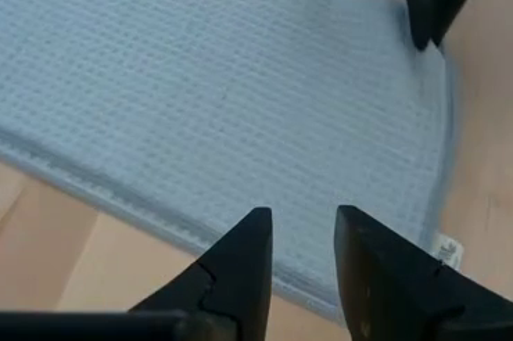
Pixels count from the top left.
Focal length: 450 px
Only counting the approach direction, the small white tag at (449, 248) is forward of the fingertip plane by 0.118 m.
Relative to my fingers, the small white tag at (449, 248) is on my right.
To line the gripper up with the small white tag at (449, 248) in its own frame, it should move 0.092 m right and 0.080 m down.
